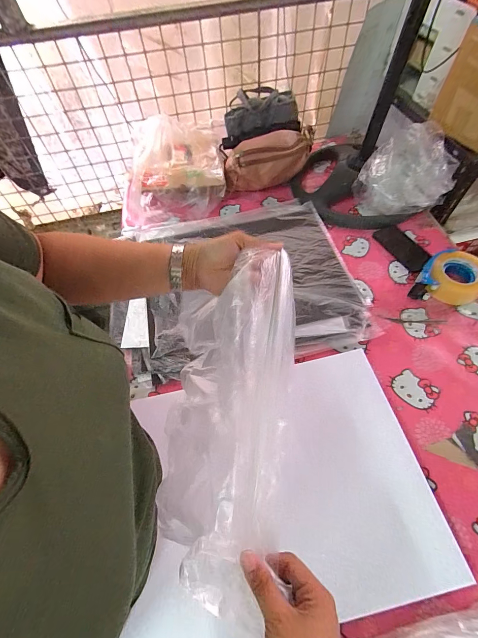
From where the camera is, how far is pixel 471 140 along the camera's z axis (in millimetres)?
738

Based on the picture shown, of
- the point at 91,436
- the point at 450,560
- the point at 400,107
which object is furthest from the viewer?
the point at 400,107

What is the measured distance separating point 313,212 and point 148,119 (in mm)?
592

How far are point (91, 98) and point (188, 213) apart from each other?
432 millimetres

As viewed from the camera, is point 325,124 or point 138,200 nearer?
point 138,200

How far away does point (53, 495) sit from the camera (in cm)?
18.1

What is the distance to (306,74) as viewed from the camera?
95.6cm

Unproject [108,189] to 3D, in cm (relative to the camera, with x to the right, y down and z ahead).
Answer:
(-48.4, -48.2, 111.8)

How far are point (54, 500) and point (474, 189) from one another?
4.063ft

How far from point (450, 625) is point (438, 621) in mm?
14

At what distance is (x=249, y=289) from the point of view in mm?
330

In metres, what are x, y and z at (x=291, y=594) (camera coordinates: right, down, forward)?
(0.048, 0.253, 0.276)

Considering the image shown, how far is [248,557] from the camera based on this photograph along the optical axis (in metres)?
0.279

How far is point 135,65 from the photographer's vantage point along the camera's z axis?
84.1cm

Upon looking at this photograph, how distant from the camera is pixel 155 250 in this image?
1.292ft

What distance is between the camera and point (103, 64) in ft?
2.730

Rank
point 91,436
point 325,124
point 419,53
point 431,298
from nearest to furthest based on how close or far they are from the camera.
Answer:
1. point 91,436
2. point 431,298
3. point 419,53
4. point 325,124

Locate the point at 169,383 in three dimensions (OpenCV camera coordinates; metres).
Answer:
(-0.147, 0.135, 0.632)

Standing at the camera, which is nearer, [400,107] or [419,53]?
[419,53]

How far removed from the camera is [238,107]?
94.3 centimetres

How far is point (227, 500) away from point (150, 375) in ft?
1.347

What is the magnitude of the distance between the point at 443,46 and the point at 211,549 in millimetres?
1158

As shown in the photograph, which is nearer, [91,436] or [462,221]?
[91,436]
